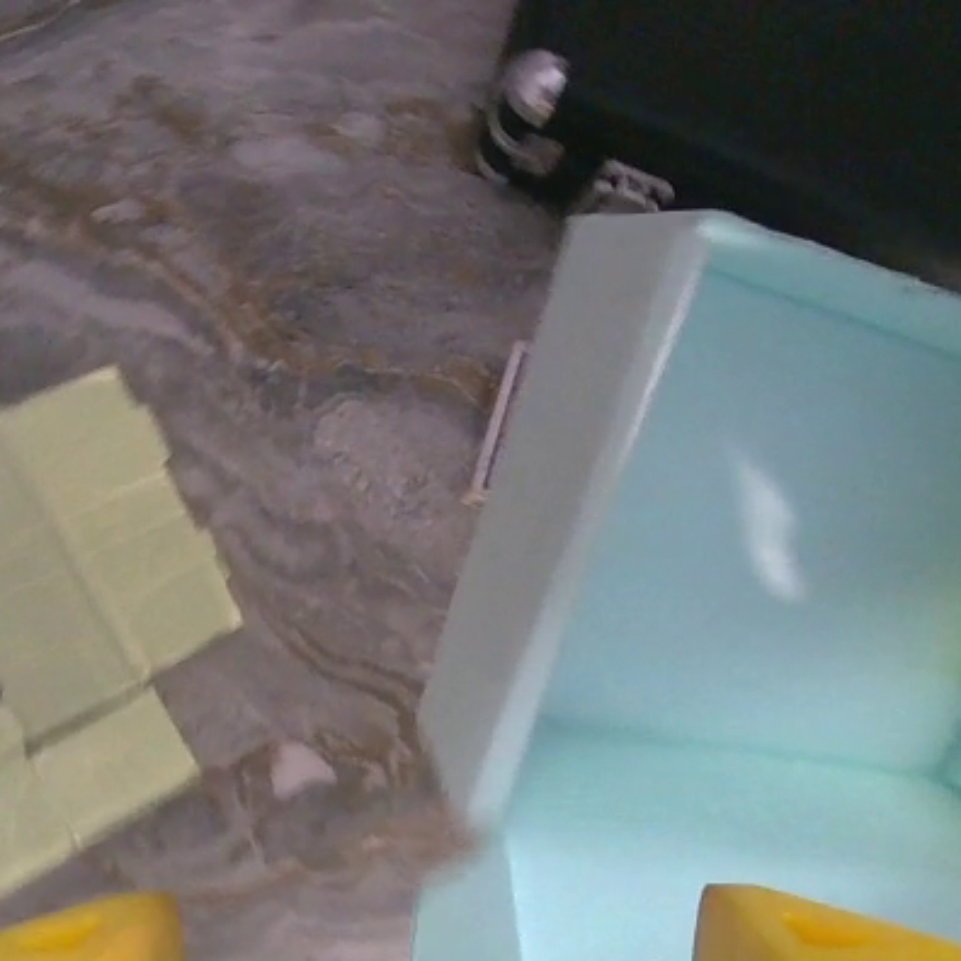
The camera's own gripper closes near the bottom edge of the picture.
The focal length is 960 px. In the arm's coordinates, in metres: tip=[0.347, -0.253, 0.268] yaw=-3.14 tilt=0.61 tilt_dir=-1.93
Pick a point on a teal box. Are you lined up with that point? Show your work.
Teal box: pixel (794, 474)
Where the gripper would land, going straight down: (266, 769)
Offset right in the image ≈ 0.097 m
Offset up in the image ≈ 0.071 m
Image right, in the arm's axes = (cos(yaw), sin(yaw)) = (cos(-3.14), sin(-3.14)) = (-1.000, -0.002)
Image up, in the arm's axes = (-sin(yaw), cos(yaw)) = (0.002, -1.000)
Move = offset right × image right + offset up × image up = 0.097 × (-1.000, -0.002) + 0.071 × (0.002, -1.000) = (-0.097, -0.071) m
Target = tip + move = (0.347, -0.253) + (-0.097, -0.071) = (0.250, -0.324) m
Distance to move = √((-0.097)² + (-0.071)²) = 0.120 m
Lined up (within 0.02 m)? 0.120 ≥ 0.02, so no
